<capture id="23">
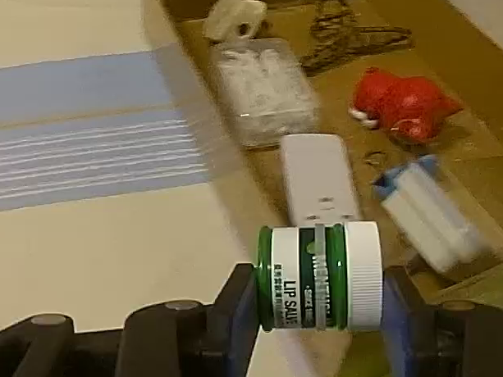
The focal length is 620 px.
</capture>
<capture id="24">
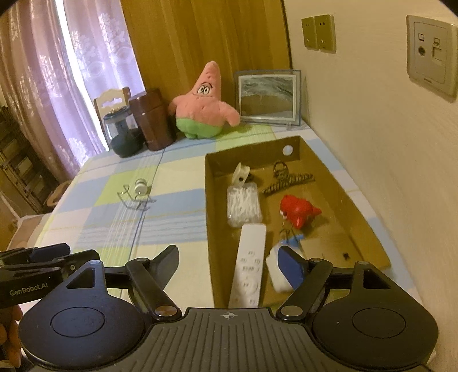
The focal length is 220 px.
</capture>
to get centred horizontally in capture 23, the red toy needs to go left.
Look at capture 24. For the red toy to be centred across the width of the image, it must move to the left.
